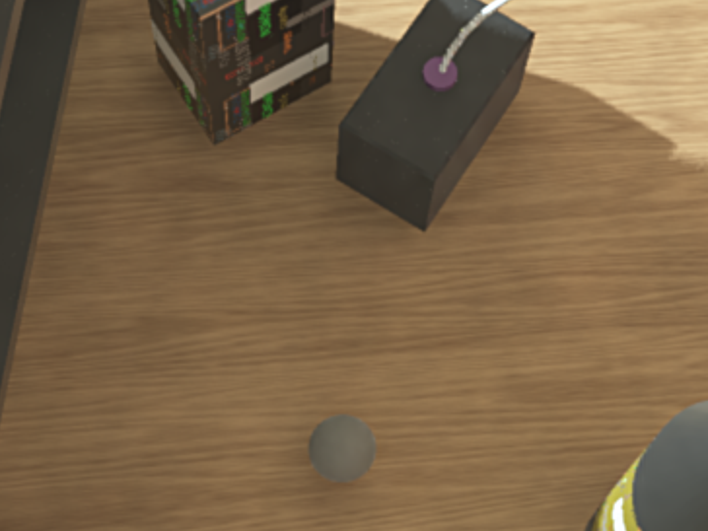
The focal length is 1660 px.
(1) how much farther is the ball at [343, 448] compared to the bottle at [707, 500]
Use millimeters.
Solution: ~188 millimetres
(2) Camera distance of point [664, 522], in millimeters?
Solution: ~722 millimetres
(3) i need the depth for point [436, 187]
Use millimeters.
Solution: ~914 millimetres
(4) Does point [232, 333] lie beyond 1600 millimetres of the camera?
Solution: no
(5) Depth estimate for point [495, 80], please. Use millimeters.
Solution: ~918 millimetres
